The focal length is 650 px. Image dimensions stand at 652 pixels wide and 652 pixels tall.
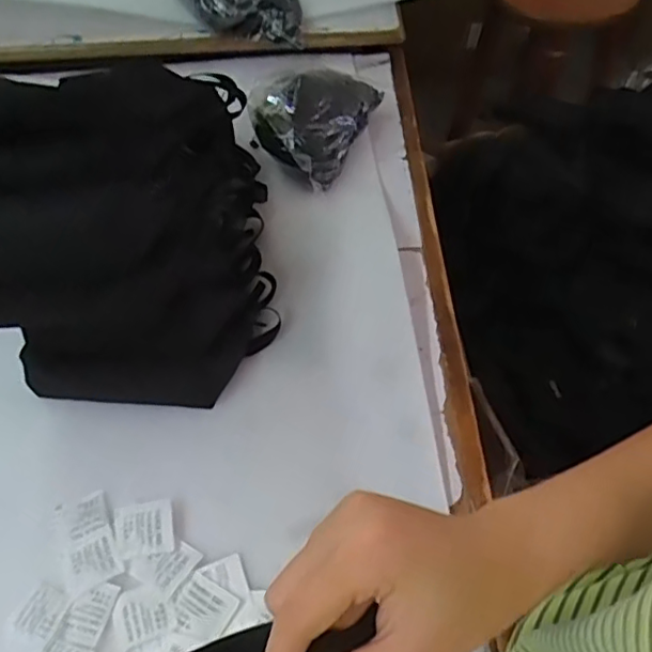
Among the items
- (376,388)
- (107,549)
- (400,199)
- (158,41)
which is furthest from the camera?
(158,41)

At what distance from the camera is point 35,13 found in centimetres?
76.0

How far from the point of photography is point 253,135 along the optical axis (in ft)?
2.32

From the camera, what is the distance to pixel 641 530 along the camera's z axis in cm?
32.3

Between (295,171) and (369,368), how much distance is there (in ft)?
0.78

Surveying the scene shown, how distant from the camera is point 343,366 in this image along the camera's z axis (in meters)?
0.55

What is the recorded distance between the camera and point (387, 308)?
1.919 feet

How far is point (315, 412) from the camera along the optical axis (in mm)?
537

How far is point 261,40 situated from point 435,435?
529 millimetres

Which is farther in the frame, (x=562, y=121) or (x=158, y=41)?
(x=562, y=121)

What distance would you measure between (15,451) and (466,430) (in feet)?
1.23

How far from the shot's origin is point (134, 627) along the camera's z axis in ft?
1.45

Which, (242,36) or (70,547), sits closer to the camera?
(70,547)

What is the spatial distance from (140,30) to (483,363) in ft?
2.06

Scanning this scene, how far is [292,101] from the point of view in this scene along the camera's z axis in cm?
65.0

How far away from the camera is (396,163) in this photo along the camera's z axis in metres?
0.72

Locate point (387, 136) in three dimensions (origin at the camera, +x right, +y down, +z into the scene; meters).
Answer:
(0.070, -0.215, 0.732)

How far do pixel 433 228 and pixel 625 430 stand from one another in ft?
1.48

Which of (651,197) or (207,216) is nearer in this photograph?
(207,216)

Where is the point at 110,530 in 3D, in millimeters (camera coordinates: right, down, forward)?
(-159, 152, 479)

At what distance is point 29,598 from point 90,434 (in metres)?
0.13

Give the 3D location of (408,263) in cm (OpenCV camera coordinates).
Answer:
(8.0, -6.1, 62.8)

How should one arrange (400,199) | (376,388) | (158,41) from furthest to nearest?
(158,41)
(400,199)
(376,388)
